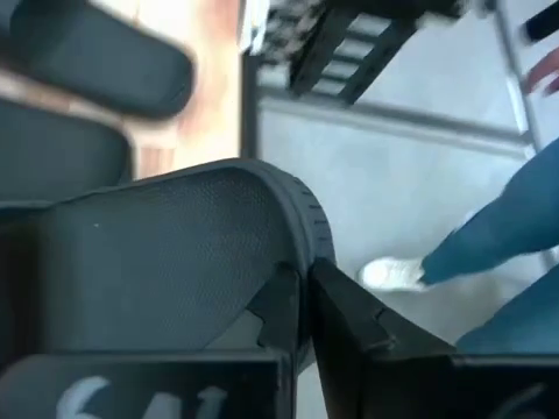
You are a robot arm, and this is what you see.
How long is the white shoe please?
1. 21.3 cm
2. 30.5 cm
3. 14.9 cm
1. 21.3 cm
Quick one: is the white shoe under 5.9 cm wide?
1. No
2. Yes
1. No
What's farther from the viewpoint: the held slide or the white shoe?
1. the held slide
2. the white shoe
2. the white shoe
